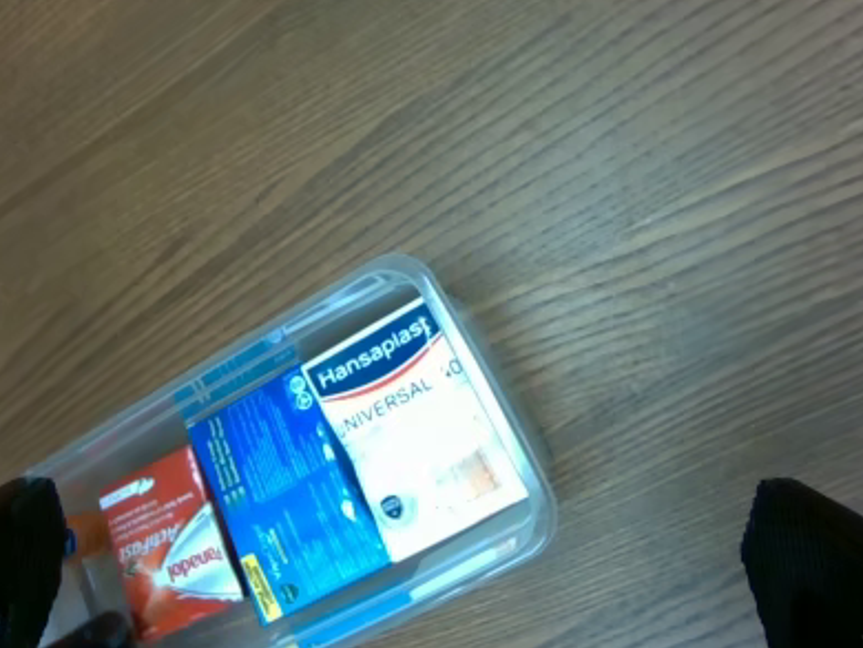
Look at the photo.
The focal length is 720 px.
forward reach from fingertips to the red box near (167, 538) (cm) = 22.1
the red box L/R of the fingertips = left
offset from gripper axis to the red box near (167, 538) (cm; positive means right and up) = [-12.7, -23.4]
